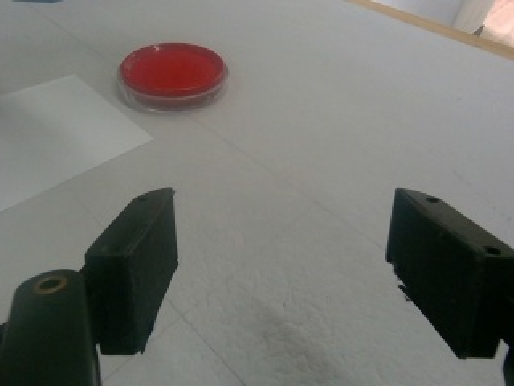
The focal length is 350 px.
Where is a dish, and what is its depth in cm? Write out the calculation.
Location: (172, 76)
Edge pixels: (119, 76), (225, 76)
Apparent size = 225 - 119 = 106 px
Actual size ≈ 7.4 cm
Depth = focal length · actual size / apparent size = 350 · 7.4 / 106 = 24.4 cm
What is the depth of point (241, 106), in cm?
25.0
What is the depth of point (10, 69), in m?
0.265
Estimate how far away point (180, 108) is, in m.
0.240
